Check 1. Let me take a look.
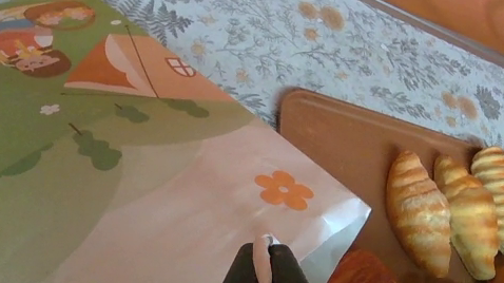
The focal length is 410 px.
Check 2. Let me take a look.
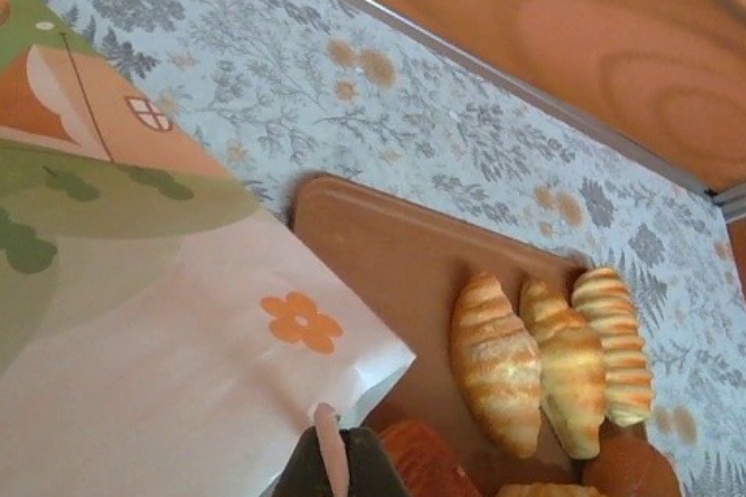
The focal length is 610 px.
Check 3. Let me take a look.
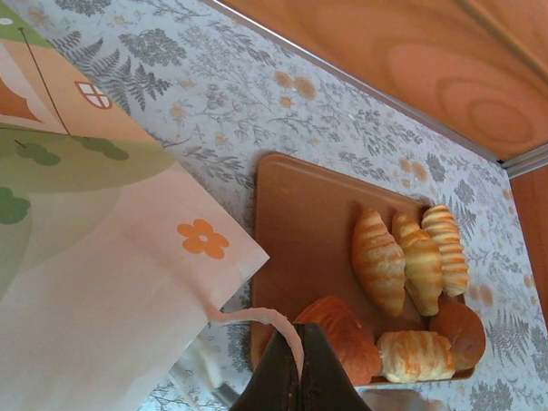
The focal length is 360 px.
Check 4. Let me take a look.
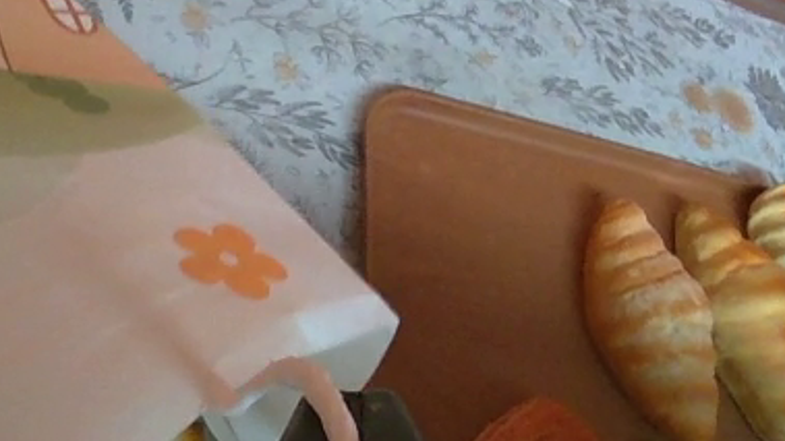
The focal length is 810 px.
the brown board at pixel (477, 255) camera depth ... 456 mm
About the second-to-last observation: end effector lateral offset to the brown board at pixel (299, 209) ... 6 mm to the right
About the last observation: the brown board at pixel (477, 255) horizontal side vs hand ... Right
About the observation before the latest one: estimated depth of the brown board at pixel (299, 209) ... 448 mm
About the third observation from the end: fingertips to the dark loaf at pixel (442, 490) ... 69 mm to the right; 234 mm down; 203 mm forward
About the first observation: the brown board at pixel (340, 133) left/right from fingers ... 95 mm to the right
